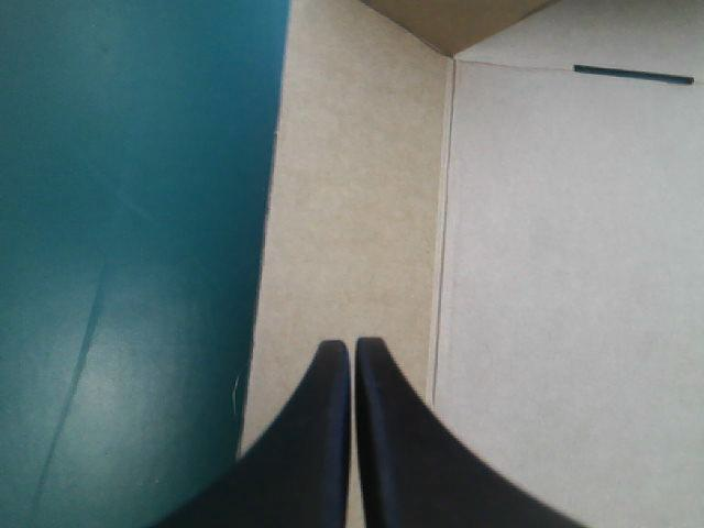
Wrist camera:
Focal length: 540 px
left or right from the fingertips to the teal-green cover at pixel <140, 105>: Left
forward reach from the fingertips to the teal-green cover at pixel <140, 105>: 17 cm
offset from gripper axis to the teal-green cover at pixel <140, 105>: 10 cm left, 4 cm up
